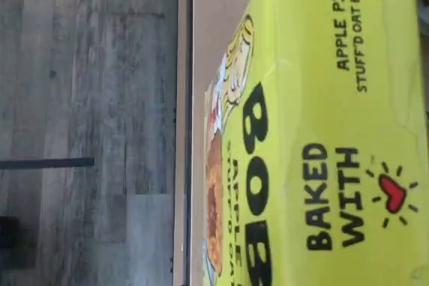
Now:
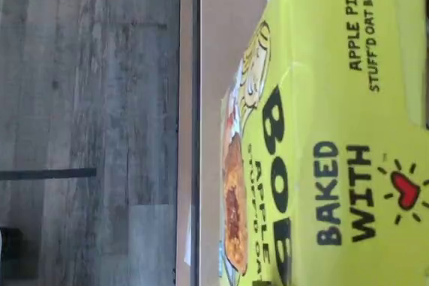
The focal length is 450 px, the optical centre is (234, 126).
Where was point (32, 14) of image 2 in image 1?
[29, 3]
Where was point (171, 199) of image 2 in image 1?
[169, 188]
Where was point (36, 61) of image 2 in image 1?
[33, 50]
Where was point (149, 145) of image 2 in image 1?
[147, 135]
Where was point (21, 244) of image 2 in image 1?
[19, 233]
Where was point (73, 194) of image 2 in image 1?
[70, 184]
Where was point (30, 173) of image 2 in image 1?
[28, 162]
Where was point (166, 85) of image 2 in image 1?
[164, 74]
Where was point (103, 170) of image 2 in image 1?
[101, 160]
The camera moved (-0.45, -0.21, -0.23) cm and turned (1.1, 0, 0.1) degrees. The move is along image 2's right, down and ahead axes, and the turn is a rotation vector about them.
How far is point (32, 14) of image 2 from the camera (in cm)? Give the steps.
Same point in image 1: (29, 3)
Lens distortion: small
Corrected for the turn = (29, 3) rotated by (-1.1, 0, -0.1) degrees = (30, 13)
Disparity in x = 30 - 32 = -2 px, too small to triangulate
Depth ≈ 105.0 cm
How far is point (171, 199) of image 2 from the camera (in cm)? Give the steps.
Same point in image 1: (169, 188)
Lens distortion: small
Corrected for the turn = (169, 188) rotated by (-1.1, 0, -0.1) degrees = (169, 197)
Disparity in x = 169 - 171 = -2 px, too small to triangulate
Depth ≈ 98.7 cm
